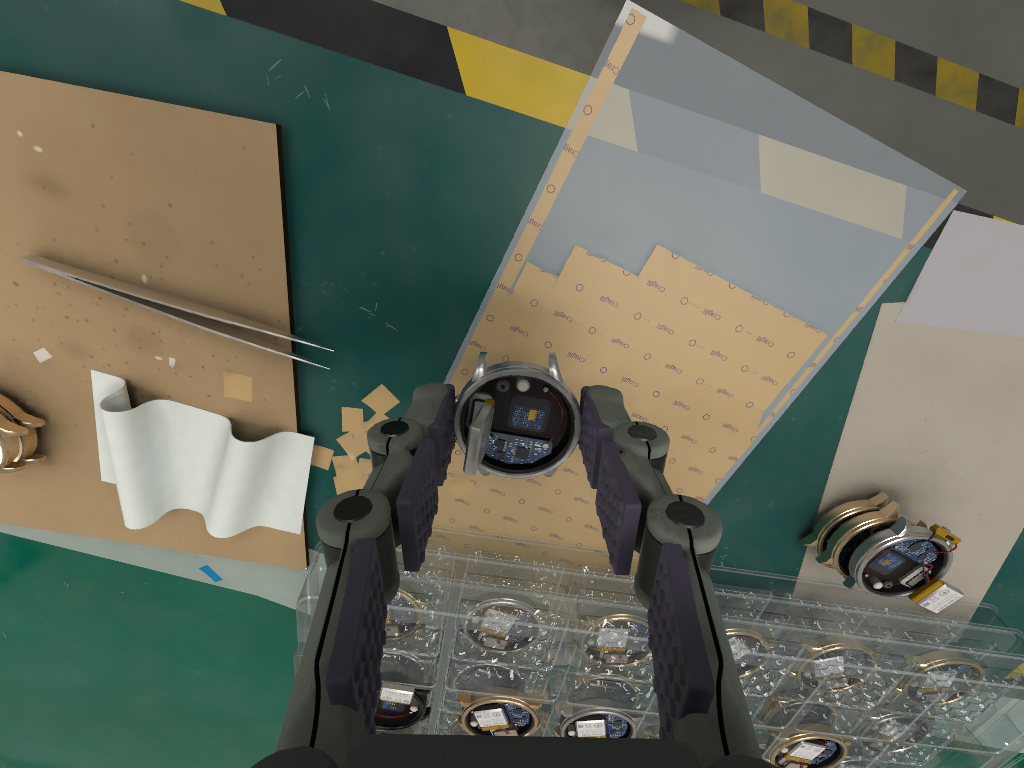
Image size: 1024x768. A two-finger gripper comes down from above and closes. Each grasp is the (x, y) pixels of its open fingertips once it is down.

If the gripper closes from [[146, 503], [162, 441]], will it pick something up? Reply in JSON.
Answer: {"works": false, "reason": "finger_hits_object"}

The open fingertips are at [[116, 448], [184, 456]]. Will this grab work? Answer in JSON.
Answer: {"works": true}

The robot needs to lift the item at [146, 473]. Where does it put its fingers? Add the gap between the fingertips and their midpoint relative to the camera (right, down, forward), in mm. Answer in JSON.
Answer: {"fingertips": [[92, 455], [210, 470]], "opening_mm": 57, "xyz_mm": [-182, 40, 222]}

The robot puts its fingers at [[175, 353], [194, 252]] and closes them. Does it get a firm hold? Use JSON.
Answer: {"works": true}

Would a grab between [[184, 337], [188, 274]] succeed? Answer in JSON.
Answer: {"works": true}

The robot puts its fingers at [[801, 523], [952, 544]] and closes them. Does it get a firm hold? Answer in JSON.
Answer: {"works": true}

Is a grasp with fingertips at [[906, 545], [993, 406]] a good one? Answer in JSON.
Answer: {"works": false, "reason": "finger_hits_object"}

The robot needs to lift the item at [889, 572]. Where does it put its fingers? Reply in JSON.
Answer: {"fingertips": [[793, 566], [950, 507]]}

